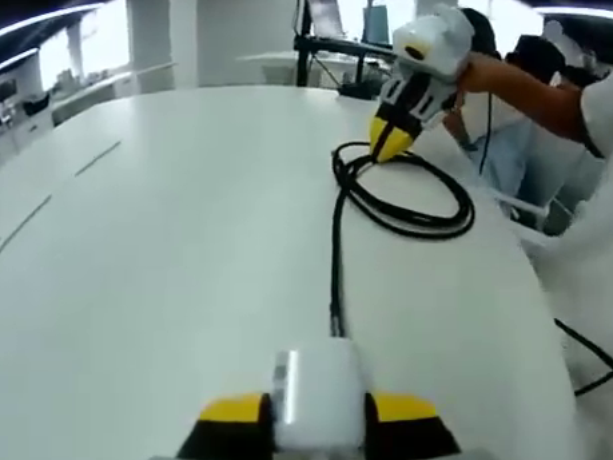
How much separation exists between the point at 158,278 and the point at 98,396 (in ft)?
0.298

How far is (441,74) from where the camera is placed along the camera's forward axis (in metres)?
0.241

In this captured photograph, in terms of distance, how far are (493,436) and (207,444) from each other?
0.141 metres

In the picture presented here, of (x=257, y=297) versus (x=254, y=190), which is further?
(x=254, y=190)

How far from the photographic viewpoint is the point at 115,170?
0.313 m

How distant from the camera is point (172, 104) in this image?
59.9cm

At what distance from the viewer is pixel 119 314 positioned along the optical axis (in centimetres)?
14.7

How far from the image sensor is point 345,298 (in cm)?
16.8

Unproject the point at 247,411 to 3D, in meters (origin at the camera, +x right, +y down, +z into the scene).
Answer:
(-0.020, 0.060, 0.079)

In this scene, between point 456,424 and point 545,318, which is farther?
point 545,318

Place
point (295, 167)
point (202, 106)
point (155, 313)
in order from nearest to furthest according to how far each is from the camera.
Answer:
point (155, 313)
point (295, 167)
point (202, 106)

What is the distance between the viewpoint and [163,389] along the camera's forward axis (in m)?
0.114

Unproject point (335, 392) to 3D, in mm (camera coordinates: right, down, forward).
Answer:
(10, 57, 87)

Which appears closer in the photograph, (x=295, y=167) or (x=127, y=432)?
(x=127, y=432)

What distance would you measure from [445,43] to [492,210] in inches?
7.42

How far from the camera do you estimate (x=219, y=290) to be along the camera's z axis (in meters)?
0.168

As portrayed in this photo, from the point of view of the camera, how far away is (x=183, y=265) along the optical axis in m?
0.184

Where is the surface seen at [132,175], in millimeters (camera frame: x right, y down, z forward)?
(-213, -73, 296)

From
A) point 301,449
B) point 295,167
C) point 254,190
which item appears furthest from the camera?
point 295,167

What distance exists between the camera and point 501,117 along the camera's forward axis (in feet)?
2.233

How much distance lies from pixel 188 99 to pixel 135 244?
0.583 metres

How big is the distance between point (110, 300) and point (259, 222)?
130 millimetres

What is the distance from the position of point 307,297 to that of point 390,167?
21.7 centimetres
